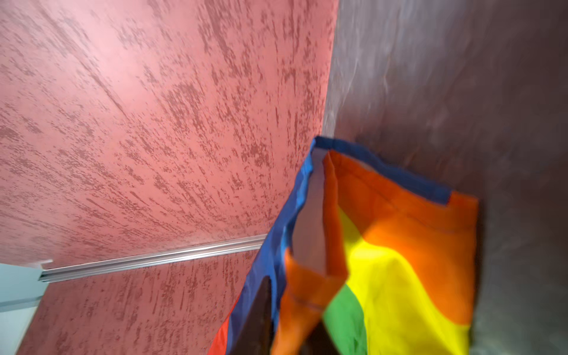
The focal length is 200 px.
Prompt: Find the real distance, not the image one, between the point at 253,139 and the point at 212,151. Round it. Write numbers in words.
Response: Eight centimetres

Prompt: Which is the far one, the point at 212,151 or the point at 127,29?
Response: The point at 212,151

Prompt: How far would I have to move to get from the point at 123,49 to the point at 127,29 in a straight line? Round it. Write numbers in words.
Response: Two centimetres

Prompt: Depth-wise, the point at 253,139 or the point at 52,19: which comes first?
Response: The point at 52,19

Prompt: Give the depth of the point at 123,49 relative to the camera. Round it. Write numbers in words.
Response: Twenty-one centimetres

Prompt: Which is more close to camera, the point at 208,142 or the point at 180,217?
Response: The point at 208,142

